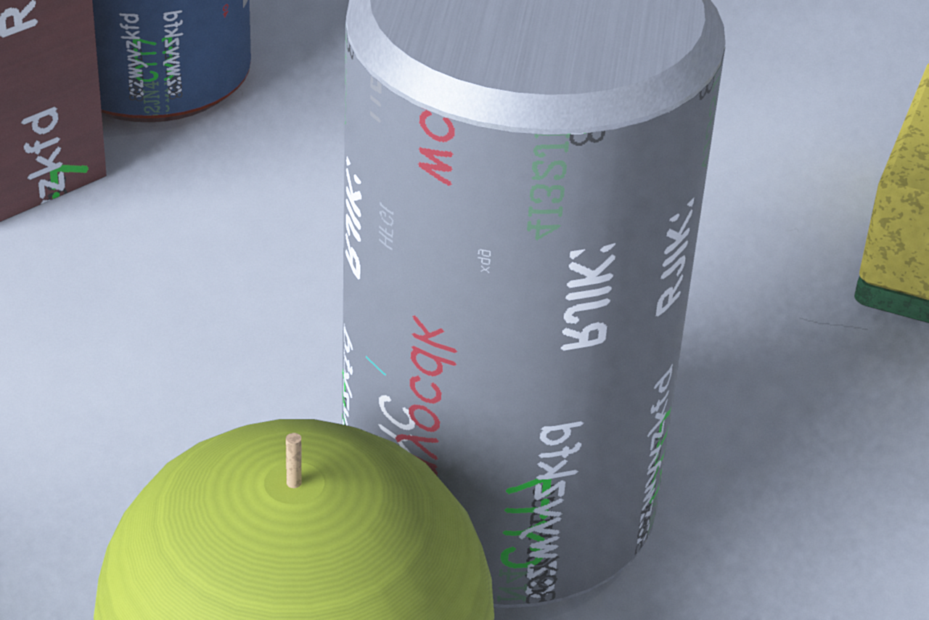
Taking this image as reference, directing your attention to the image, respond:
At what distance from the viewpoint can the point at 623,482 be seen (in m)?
0.39

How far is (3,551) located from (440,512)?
0.365 feet

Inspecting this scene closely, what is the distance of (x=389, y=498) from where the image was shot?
341 mm

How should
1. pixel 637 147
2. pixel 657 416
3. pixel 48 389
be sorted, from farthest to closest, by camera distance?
pixel 48 389, pixel 657 416, pixel 637 147

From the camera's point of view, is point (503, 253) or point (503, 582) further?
point (503, 582)

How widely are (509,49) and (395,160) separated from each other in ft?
0.09

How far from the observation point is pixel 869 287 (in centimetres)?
48.1

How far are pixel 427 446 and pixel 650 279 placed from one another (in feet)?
0.18

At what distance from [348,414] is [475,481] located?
3.3cm

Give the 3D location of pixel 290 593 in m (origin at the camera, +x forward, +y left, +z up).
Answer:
(0.326, 0.028, -0.046)

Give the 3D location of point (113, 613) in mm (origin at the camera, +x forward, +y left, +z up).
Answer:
(339, 59, -51)

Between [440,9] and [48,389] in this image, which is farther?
[48,389]

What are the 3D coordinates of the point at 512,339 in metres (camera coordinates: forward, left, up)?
(0.356, -0.008, -0.005)

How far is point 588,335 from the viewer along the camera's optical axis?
358 mm

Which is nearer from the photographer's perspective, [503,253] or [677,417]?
[503,253]

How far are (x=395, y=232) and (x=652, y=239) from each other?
0.04 metres

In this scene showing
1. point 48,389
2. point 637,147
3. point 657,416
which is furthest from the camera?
point 48,389

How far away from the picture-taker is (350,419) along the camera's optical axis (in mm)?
398

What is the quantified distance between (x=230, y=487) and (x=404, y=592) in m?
0.03

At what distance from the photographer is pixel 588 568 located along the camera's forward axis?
40.0cm

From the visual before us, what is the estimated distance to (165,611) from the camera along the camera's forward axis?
330 millimetres

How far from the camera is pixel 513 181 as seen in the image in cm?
33.5

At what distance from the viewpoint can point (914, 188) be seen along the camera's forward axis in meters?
0.46
